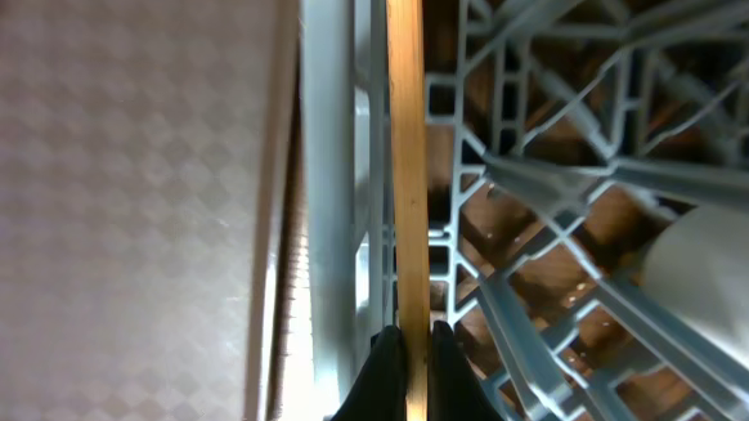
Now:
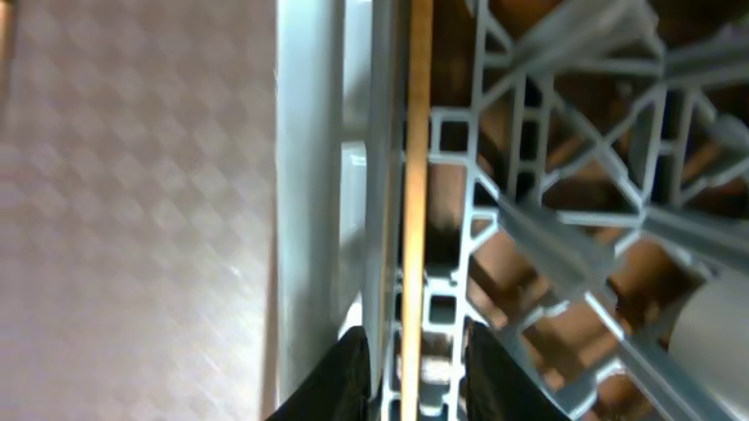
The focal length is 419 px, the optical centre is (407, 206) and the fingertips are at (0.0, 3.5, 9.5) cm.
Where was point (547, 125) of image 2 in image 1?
[526, 86]
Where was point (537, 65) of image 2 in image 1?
[515, 28]
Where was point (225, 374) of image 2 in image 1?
[213, 324]
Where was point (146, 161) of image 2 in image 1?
[133, 118]
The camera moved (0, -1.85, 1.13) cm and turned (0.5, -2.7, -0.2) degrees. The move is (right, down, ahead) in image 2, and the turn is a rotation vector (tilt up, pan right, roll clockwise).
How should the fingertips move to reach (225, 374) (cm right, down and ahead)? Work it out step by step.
Same point in image 1: (213, 324)
Lens distortion: small
With the camera's turn undone = (213, 324) rotated by (-0.5, 2.7, 0.2) degrees = (236, 325)
Disparity in y = 325 - 374 = -49 px
Pixels from centre = 325 - 206 = 119 px
Depth = (focal length * move down - pixels from centre * move ahead) / disparity = (419 * (-1.85) - 119 * 1.13) / (-49) = (-775.15 - 134.47) / (-49) = -909.62 / (-49) = 18.6 cm
Right of the camera = (x - centre x) * depth / focal length = (225 - 407) * 18.6 / 419 = -8.1 cm
Down from the camera = (y - centre y) * depth / focal length = (374 - 206) * 18.6 / 419 = 7.5 cm
From the fingertips = (right, down, depth) - fingertips = (-8.1, 7.5, 18.6) - (0.0, 3.5, 9.5) = (-8.1, 4.0, 9.1) cm
Between the fingers? no
